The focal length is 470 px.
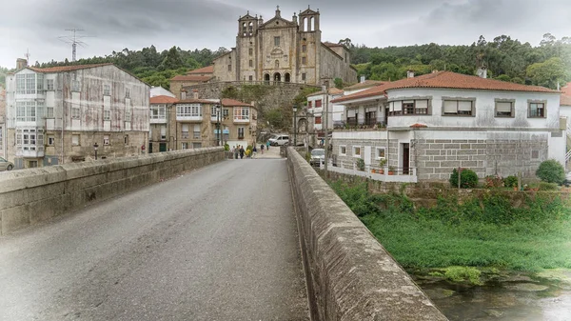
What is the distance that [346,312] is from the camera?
221cm

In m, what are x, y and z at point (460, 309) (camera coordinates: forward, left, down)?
(16.86, -6.22, 5.28)

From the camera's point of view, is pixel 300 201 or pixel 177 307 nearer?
pixel 177 307

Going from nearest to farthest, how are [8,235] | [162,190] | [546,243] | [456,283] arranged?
1. [8,235]
2. [162,190]
3. [456,283]
4. [546,243]

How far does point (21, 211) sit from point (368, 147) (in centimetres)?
3303

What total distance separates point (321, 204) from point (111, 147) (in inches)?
1550

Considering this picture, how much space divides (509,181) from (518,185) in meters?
0.86

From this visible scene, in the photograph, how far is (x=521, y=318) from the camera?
1591 centimetres

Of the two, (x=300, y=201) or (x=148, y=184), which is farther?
(x=148, y=184)

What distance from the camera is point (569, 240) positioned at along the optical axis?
1013 inches

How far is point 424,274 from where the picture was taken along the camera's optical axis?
67.7 feet

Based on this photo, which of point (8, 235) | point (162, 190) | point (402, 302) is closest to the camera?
point (402, 302)

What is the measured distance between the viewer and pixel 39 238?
6.25 m

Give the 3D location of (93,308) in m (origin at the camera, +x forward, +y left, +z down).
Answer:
(3.88, 1.57, 1.21)

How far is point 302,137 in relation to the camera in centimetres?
7231

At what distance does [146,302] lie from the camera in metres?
4.05

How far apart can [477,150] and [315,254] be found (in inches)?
1254

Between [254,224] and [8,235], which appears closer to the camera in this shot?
[8,235]

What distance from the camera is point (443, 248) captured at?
23500mm

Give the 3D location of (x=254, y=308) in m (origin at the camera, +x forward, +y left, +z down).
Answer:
(4.00, 0.26, 1.25)

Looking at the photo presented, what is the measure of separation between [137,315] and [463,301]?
54.1 ft

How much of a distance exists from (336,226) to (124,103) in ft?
145

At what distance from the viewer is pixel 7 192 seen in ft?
20.9
